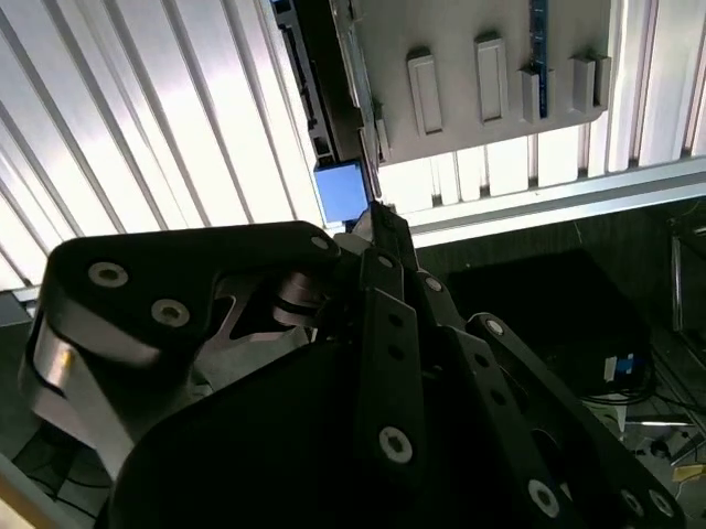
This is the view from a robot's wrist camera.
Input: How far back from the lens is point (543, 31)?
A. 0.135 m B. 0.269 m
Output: B
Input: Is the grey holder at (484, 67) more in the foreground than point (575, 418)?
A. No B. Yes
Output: A
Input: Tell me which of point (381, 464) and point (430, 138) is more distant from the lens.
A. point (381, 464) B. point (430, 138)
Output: B
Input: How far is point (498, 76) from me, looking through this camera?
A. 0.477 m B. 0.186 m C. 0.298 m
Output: C
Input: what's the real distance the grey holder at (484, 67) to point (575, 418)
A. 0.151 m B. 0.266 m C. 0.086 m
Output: B
